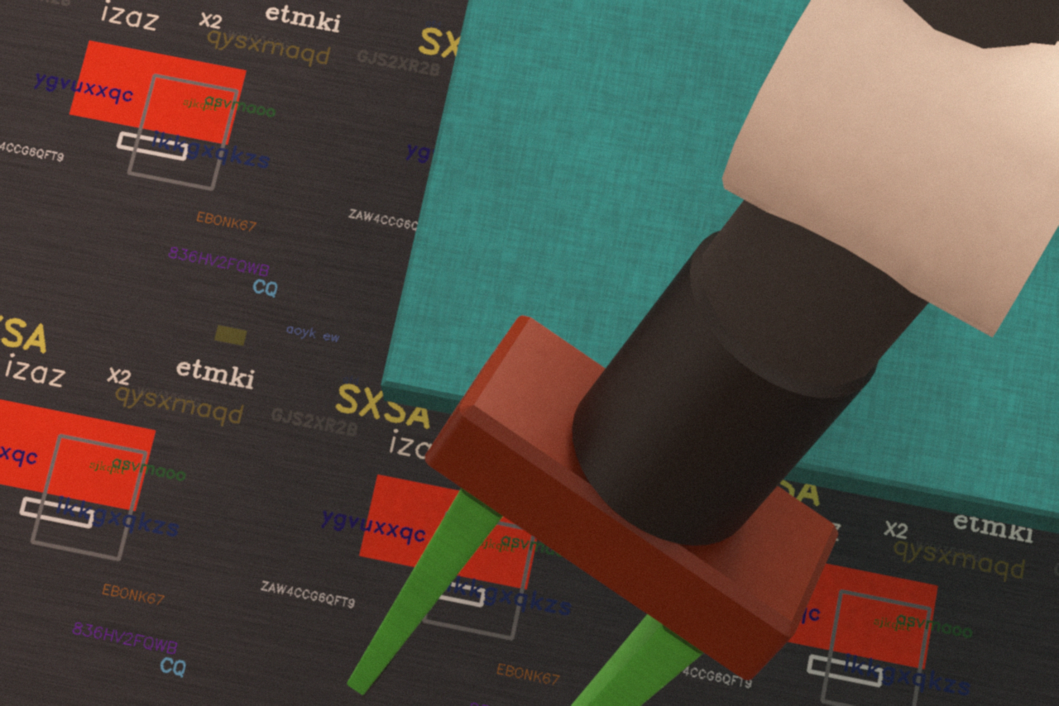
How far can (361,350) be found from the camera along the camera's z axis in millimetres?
2043

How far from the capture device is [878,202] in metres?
0.644

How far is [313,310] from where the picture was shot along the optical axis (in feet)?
6.733

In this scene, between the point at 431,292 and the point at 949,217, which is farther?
the point at 431,292

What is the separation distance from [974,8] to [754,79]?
20.32 inches

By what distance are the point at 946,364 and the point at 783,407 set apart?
43.0 centimetres

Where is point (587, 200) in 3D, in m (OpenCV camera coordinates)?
(0.026, -0.067, 1.140)

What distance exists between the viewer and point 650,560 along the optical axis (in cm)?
75.6

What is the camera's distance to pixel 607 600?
1.987 metres

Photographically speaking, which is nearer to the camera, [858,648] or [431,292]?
[431,292]

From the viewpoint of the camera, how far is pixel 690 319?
70.6 cm

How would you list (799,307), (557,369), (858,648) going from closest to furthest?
(799,307) → (557,369) → (858,648)

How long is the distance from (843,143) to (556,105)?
1.704 ft

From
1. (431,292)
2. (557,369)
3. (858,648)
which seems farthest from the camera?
(858,648)

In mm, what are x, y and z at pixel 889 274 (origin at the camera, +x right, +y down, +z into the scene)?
(93, -20, 665)

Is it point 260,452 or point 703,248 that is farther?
point 260,452

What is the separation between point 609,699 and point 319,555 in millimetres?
1199

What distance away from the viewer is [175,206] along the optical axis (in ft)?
6.813

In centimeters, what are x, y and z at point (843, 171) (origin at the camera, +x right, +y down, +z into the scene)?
(7.8, -4.5, 64.4)

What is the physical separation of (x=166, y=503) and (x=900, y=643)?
57.5cm

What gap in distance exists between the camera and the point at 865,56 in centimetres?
63.8

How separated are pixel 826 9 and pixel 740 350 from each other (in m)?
0.103

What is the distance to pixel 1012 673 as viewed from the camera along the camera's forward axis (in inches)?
77.66
